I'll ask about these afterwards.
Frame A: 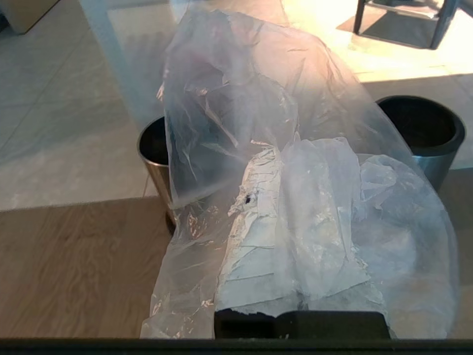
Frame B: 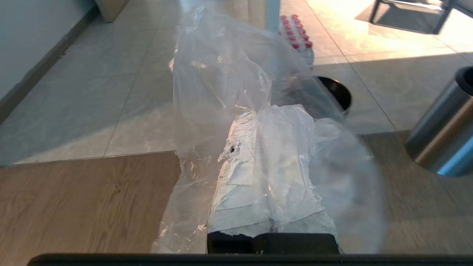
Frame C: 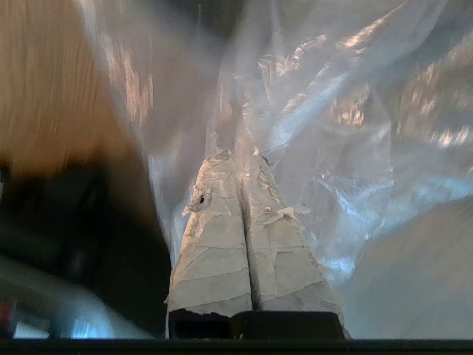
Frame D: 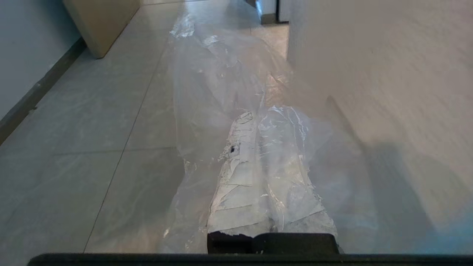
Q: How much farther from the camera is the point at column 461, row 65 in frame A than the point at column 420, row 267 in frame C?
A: 2.8 feet
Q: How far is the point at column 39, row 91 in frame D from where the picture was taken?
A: 4.3 feet
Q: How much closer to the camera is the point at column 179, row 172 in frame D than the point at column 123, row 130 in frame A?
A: 1.1 feet
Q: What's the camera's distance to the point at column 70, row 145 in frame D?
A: 3.5 feet
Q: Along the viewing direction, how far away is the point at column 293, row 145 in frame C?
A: 1.5 feet
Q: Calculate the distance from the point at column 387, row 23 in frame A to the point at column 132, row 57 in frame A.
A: 5.1 feet
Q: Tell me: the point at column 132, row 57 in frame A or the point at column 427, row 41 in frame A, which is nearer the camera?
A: the point at column 132, row 57 in frame A
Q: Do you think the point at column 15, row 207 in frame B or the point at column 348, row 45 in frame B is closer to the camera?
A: the point at column 15, row 207 in frame B
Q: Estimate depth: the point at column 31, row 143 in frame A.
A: 4.2 feet
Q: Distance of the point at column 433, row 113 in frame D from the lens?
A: 0.6 feet
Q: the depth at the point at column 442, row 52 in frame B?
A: 4.5 feet
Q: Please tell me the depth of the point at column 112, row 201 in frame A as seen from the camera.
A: 3.4 feet
